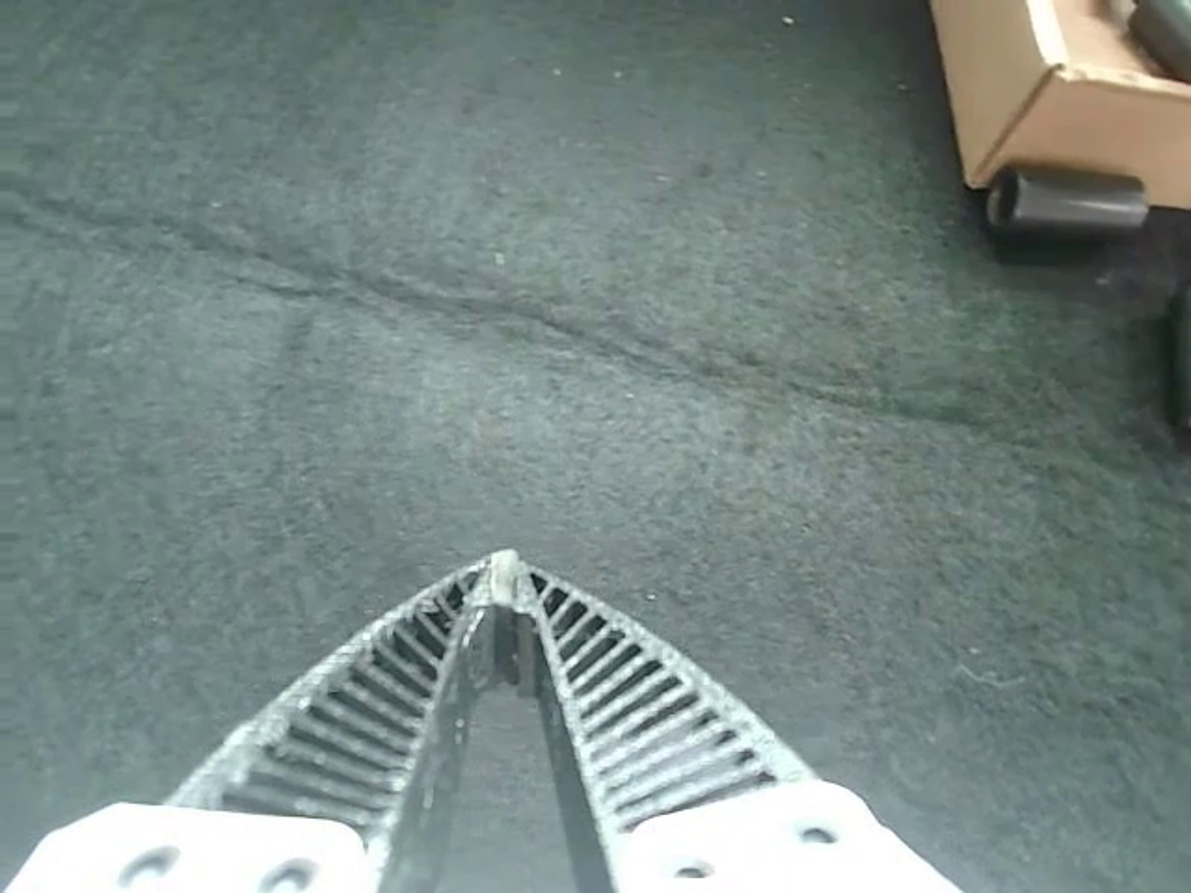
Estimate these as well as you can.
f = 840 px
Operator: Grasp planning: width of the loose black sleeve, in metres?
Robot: About 0.017 m
